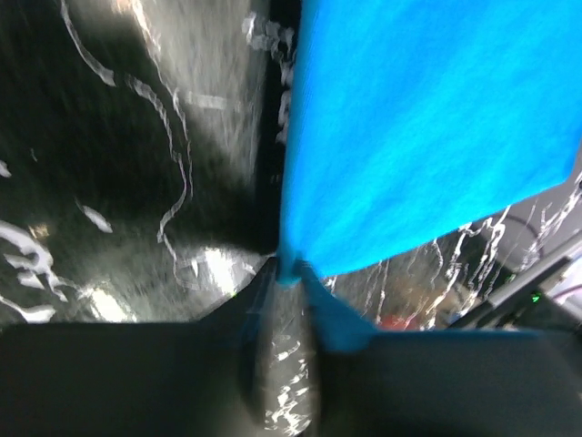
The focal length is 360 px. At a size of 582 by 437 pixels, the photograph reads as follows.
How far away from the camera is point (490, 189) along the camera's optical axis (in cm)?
21.0

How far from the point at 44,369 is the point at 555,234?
50.3 centimetres

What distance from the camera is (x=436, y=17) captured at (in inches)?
4.54

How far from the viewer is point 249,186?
13.0 centimetres

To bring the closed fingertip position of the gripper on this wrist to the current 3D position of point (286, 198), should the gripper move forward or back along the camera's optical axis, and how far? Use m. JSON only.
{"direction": "back", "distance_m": 0.018}

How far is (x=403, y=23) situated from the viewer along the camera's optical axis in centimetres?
11.0

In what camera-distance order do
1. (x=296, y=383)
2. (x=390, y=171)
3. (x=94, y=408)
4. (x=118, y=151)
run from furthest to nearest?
(x=296, y=383) → (x=390, y=171) → (x=118, y=151) → (x=94, y=408)

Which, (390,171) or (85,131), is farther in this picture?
(390,171)

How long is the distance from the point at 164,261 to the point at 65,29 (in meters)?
0.077

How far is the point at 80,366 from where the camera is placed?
0.031 metres

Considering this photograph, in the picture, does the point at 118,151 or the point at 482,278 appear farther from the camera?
the point at 482,278

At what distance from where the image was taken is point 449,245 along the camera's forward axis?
0.259 metres

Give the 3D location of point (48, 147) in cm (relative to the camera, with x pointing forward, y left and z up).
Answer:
(8.9, 6.2, 1.9)

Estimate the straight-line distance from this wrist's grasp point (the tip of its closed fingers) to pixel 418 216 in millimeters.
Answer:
77

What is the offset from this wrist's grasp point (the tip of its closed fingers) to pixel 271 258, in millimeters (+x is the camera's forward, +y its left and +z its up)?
(1, 7, 4)

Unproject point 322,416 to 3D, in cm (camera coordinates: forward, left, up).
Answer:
(6.7, -0.6, -3.7)

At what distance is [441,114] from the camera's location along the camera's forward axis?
0.477 ft

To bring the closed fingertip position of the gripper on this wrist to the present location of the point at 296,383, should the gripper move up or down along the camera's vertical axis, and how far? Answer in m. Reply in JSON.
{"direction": "down", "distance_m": 0.098}

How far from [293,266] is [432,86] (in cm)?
8.8

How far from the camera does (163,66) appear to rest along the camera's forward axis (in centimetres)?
9.2

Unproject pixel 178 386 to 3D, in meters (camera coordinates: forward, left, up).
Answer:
(0.034, 0.011, -0.016)

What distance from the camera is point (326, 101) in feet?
0.373

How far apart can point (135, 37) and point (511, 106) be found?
0.546 ft

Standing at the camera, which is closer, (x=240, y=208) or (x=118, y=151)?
(x=118, y=151)

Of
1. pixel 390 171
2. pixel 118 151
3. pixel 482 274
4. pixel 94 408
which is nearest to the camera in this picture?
pixel 94 408

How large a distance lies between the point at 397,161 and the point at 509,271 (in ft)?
1.068

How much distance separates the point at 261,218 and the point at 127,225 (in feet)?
0.164
